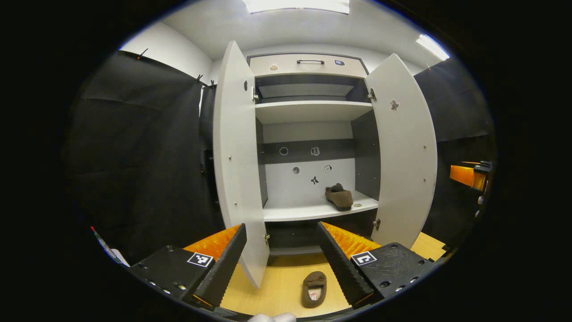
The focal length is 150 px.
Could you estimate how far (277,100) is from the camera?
2.258ft

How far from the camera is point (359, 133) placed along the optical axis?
0.615 m

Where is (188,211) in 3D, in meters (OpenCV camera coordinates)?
(-0.707, 0.400, 0.822)

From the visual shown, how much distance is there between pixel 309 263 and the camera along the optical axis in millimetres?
468

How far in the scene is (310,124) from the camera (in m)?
0.712

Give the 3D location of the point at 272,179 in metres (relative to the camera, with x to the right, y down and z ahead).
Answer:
(-0.062, 0.093, 0.711)

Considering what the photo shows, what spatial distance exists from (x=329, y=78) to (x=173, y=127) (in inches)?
40.39

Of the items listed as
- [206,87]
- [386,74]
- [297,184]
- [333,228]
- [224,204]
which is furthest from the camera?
[206,87]

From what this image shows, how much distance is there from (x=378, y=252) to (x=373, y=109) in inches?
22.73

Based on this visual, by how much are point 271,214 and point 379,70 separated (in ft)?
2.365

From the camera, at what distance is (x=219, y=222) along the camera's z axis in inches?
45.42

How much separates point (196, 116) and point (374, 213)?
1.433 metres

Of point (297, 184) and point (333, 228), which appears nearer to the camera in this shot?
point (333, 228)

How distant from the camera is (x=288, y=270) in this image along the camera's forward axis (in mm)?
431

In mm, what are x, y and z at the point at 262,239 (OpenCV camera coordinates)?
(-72, 278, 400)

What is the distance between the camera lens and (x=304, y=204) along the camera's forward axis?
1.946 feet

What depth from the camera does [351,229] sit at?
0.560m

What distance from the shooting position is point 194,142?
99.3cm

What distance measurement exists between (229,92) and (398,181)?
21.05 inches

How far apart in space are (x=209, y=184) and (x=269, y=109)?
963mm

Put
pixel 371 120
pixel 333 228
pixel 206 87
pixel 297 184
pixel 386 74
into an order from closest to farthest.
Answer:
pixel 333 228 → pixel 386 74 → pixel 371 120 → pixel 297 184 → pixel 206 87
